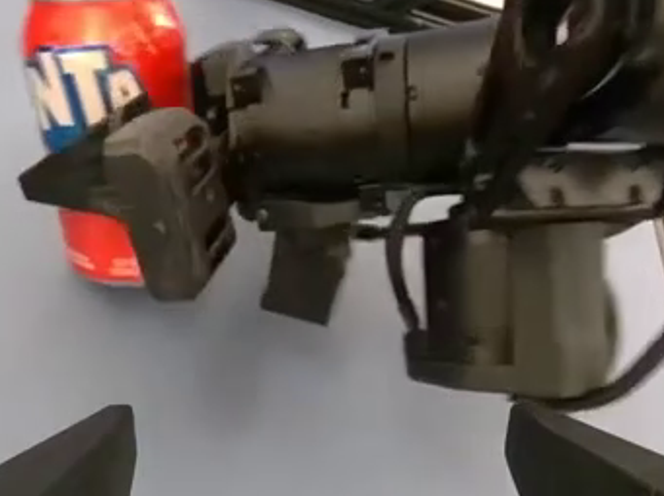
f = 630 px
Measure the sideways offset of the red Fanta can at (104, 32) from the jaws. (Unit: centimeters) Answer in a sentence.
The off-center distance of the red Fanta can at (104, 32) from the gripper centerline is 6.6 centimeters to the left.
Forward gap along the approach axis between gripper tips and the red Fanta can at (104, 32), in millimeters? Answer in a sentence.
Only counting the approach direction, the red Fanta can at (104, 32) is forward of the fingertip plane by 142 millimeters.
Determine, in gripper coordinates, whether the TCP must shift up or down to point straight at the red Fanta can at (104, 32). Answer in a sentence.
In the end effector's frame, the vertical direction toward the red Fanta can at (104, 32) is up.
